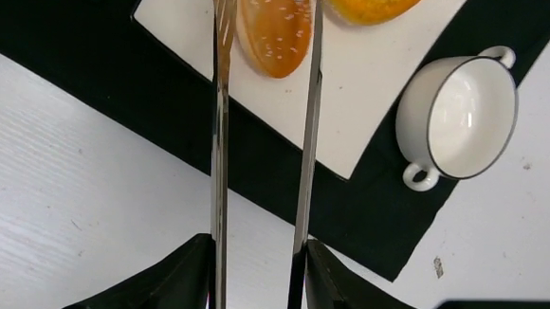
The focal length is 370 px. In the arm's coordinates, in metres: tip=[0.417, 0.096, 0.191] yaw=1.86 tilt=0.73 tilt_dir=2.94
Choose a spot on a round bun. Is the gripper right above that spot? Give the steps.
Round bun: pixel (274, 5)
Spot straight below the gripper: (184, 176)
Offset right in the picture ≈ 0.057 m
Offset up in the picture ≈ 0.120 m
Picture right, in the arm's axes = (cos(yaw), sin(yaw)) = (cos(1.86), sin(1.86)) = (-0.285, 0.958)
Picture up, in the arm's axes = (-sin(yaw), cos(yaw)) = (-0.958, -0.285)
Move = offset right × picture right + offset up × picture up = 0.057 × (-0.285, 0.958) + 0.120 × (-0.958, -0.285) = (-0.131, 0.020) m
New position = tip + move = (0.417, 0.096) + (-0.131, 0.020) = (0.286, 0.116) m
Length of the move = √((-0.131)² + 0.020²) = 0.133 m
Lined up (within 0.02 m)? 0.133 ≥ 0.02, so no
